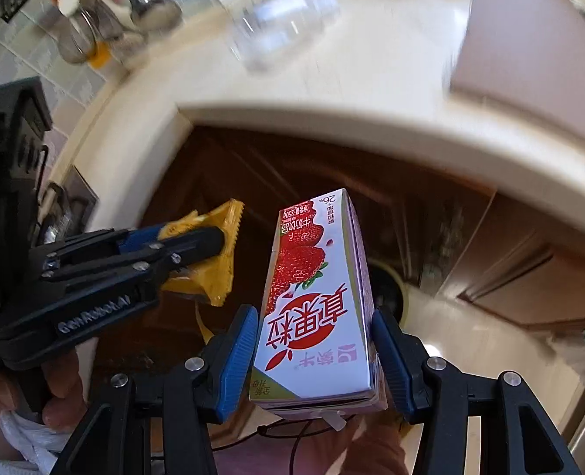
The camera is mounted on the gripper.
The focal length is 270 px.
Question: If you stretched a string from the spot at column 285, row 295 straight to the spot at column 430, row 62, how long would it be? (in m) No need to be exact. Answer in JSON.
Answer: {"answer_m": 0.20}

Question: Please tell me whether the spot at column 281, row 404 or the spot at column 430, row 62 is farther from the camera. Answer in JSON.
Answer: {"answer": "spot at column 430, row 62"}

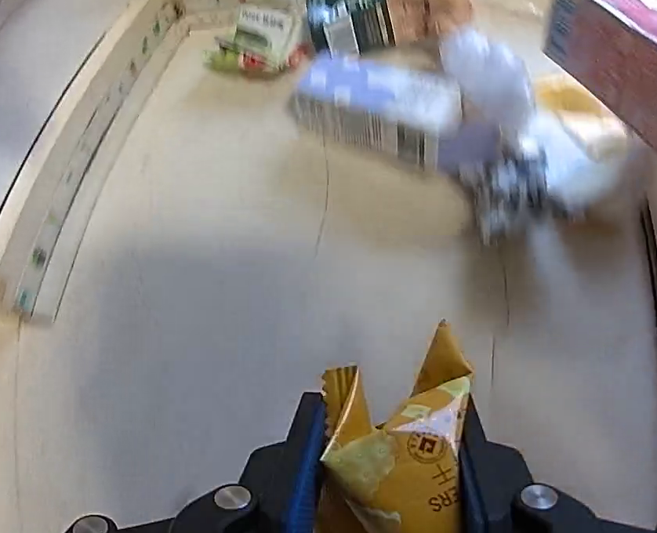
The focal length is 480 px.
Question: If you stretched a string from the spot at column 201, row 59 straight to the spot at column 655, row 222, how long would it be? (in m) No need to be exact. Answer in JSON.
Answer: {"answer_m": 0.31}

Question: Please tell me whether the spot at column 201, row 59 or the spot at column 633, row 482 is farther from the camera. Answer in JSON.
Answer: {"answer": "spot at column 201, row 59"}

